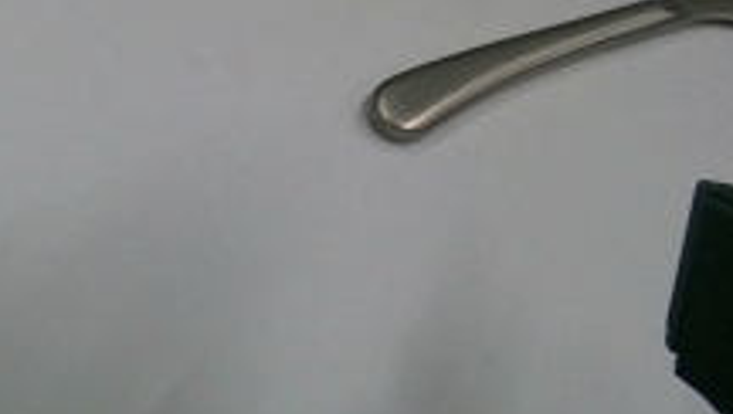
* **point-to-point distance the surface at <721, 5>–the knife located at <609, 42> (cm):** 4.7
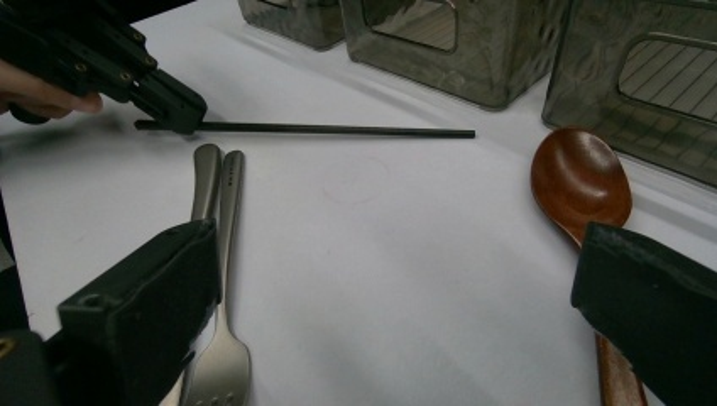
* **point-to-point distance the metal fork located at <217, 373>–the surface at <234, 239> (cm):** 6.9
